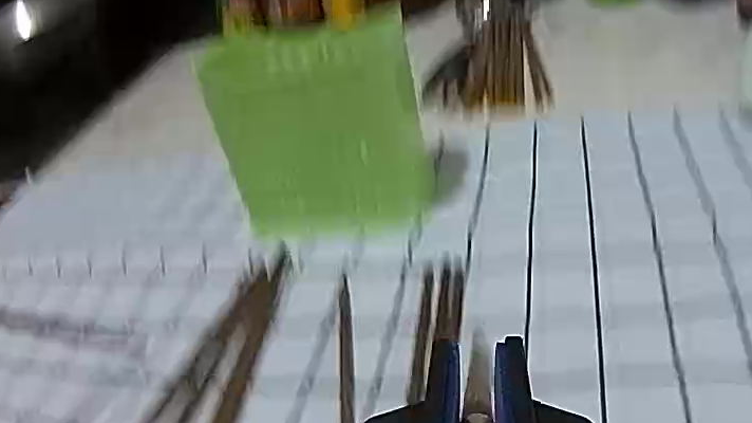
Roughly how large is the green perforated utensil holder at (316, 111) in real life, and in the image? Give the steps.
Physical span ≈ 15.4 cm
Opposite edges: (295, 29), (339, 231)
Apparent span = √((339 − 295)² + (231 − 29)²) = 207 px
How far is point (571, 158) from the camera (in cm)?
49.8
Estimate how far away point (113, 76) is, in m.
0.873
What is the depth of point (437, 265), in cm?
41.0
